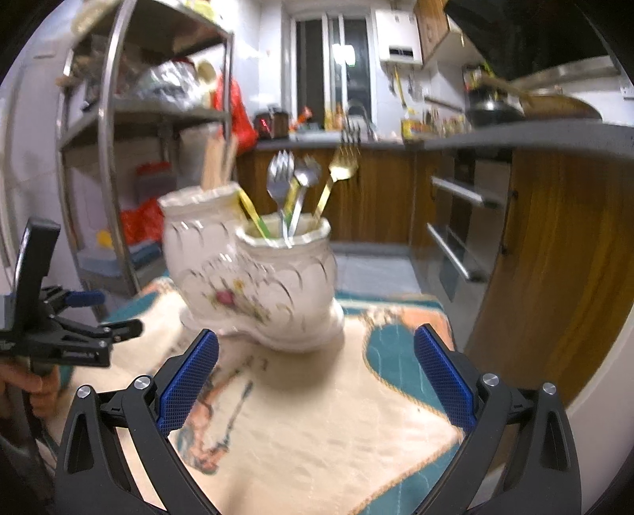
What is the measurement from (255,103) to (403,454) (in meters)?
2.210

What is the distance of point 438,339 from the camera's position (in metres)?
0.091

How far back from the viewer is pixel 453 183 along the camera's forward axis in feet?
2.492

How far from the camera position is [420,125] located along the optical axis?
1.546m

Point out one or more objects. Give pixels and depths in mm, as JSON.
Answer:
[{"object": "gold fork", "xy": [344, 164], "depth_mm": 227}, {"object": "white two-compartment ceramic holder", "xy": [258, 277], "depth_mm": 184}, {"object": "silver fork", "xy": [279, 174], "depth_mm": 222}, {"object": "yellow-green handled utensil", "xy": [254, 216], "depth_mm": 217}]

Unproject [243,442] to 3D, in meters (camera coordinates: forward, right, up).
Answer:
(0.136, -0.053, -0.130)

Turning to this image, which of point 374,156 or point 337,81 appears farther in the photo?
point 337,81

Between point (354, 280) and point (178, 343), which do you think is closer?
point (178, 343)

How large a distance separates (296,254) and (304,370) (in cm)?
10.7

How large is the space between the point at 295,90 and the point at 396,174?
4.350 ft

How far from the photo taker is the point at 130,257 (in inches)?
17.41

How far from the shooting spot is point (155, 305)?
0.285m

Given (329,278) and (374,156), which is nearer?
(329,278)

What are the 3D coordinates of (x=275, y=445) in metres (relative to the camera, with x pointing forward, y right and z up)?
(0.136, -0.030, -0.130)

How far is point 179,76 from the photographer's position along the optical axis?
43.7 cm

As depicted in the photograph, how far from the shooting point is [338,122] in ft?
6.077

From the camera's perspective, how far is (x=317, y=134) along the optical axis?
186.5cm

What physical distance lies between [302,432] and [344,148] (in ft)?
0.877
